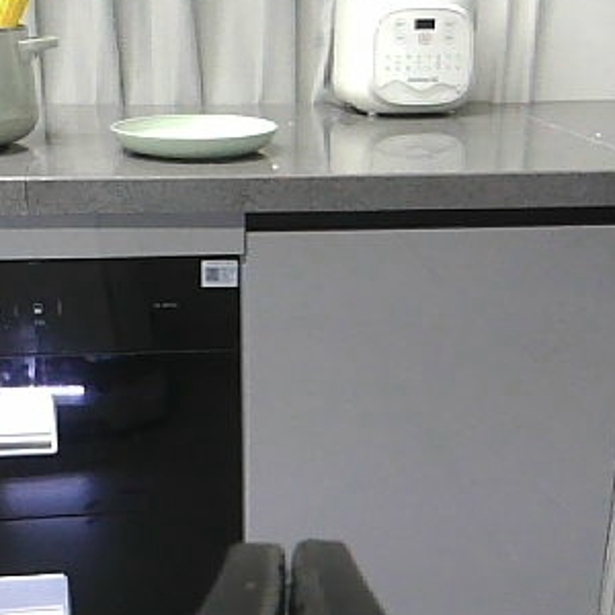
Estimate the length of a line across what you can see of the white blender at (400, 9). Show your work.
True span ≈ 19.6 cm
Opposite edges: (335, 9), (474, 9)
Apparent span = 474 - 335 = 139 px
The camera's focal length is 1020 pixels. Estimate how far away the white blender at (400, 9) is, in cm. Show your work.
Distance = focal length * true span / apparent span = 1020 * 19.6 / 139 = 143.8 cm
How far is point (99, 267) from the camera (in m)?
1.11
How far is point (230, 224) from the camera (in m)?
1.11
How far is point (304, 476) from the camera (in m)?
1.23
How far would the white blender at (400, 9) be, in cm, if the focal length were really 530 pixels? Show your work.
Distance = focal length * true span / apparent span = 530 * 19.6 / 139 = 74.7 cm
